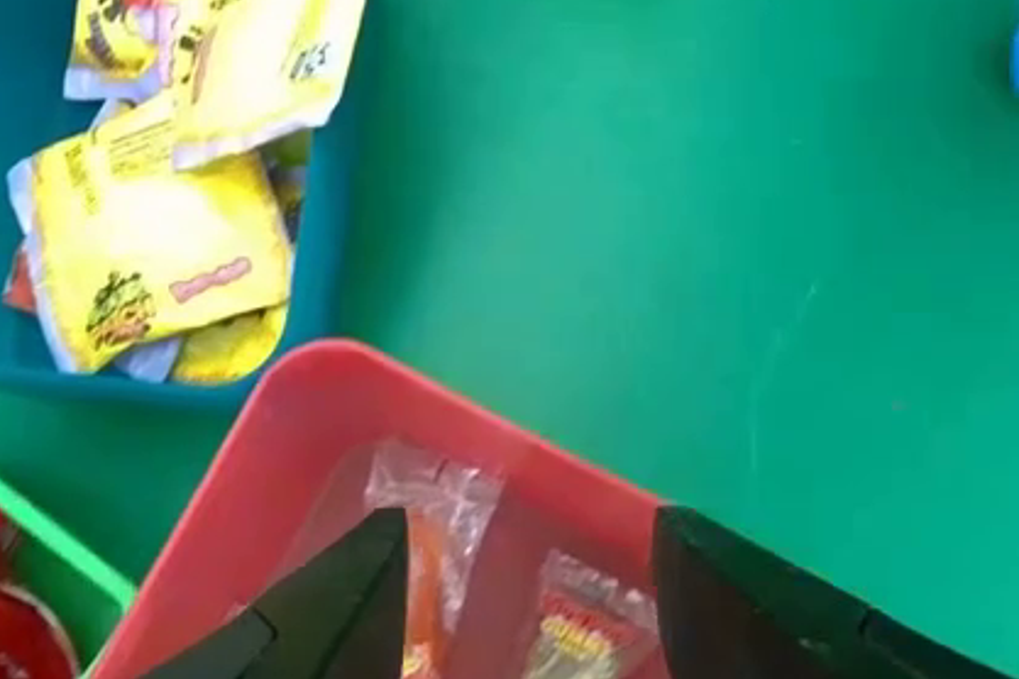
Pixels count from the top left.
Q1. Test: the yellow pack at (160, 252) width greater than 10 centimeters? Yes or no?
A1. No

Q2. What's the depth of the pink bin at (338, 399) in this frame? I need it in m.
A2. The pink bin at (338, 399) sits about 0.201 meters away.

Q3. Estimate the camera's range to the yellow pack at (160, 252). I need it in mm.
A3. 231 millimeters.

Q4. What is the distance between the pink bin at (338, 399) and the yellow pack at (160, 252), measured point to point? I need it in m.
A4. About 0.077 meters apart.

